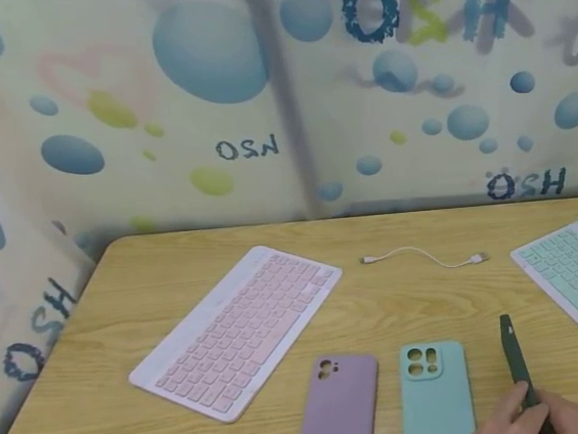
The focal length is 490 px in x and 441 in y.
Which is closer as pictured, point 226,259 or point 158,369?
point 158,369

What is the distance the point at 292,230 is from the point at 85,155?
0.279 m

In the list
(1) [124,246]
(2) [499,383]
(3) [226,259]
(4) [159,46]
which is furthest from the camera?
(1) [124,246]

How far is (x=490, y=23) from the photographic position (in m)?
0.544

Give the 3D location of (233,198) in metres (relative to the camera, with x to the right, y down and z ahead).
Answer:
(-0.075, -0.030, 0.758)

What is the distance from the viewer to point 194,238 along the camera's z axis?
2.633ft

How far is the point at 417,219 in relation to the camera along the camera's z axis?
735 millimetres

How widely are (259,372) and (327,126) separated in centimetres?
35.5

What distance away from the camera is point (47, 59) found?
63.8 centimetres

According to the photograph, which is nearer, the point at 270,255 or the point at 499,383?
the point at 499,383

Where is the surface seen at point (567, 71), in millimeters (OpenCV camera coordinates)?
(353, -214, 566)

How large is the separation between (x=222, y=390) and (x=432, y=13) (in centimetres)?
53.4

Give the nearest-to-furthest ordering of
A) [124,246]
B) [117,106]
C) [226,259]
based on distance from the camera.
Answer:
1. [117,106]
2. [226,259]
3. [124,246]

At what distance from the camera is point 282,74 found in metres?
0.613

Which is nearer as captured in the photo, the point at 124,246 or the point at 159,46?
the point at 159,46

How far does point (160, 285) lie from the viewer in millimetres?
726

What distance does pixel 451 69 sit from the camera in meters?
0.597

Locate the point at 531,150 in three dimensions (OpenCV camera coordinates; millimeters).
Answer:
(350, -111, 659)

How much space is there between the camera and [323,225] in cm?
77.0

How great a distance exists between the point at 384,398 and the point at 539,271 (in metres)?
0.272

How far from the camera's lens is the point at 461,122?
65.1 centimetres

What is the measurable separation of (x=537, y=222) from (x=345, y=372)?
0.385 meters

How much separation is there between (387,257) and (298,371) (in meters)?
0.207
